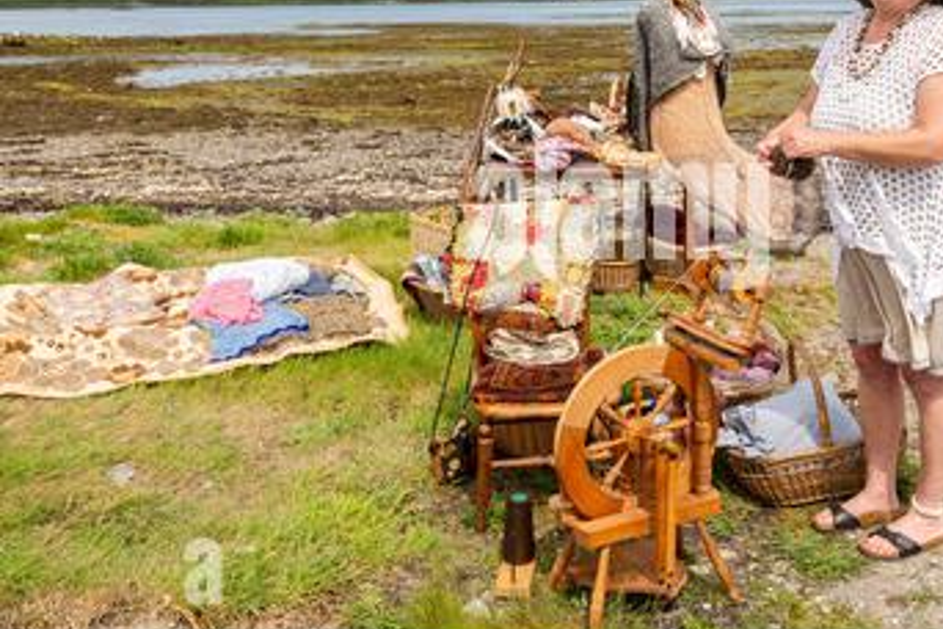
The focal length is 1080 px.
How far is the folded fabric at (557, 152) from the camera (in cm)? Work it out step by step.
Opposite edges: (534, 153), (580, 153)
True span ≈ 34.8 cm
Apparent span = 580 - 534 = 46 px
Distance = focal length × true span / apparent span = 1080 × 34.8 / 46 = 817.0 cm
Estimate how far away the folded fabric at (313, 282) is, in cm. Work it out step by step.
Opposite edges: (291, 291), (330, 291)
True span ≈ 28.9 cm
Apparent span = 330 - 291 = 39 px
Distance = focal length × true span / apparent span = 1080 × 28.9 / 39 = 800.3 cm
